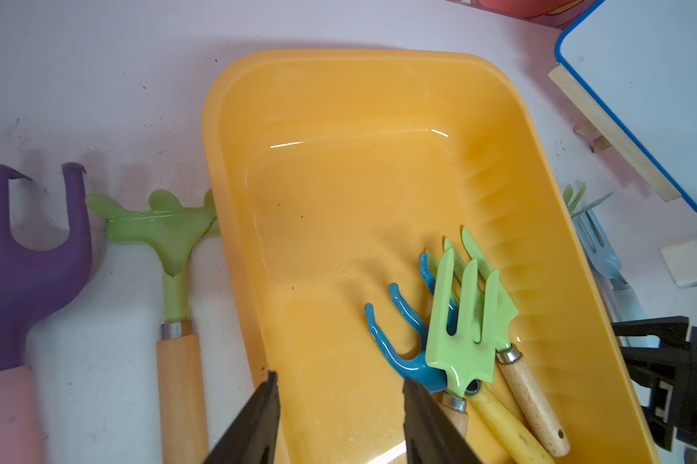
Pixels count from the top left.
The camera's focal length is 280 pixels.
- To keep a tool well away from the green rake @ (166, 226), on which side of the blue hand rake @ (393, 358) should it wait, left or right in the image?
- right
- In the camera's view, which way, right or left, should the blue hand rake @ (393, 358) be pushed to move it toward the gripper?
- left
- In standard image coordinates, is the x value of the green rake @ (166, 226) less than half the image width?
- yes
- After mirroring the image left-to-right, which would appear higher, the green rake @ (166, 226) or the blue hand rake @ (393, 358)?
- the green rake
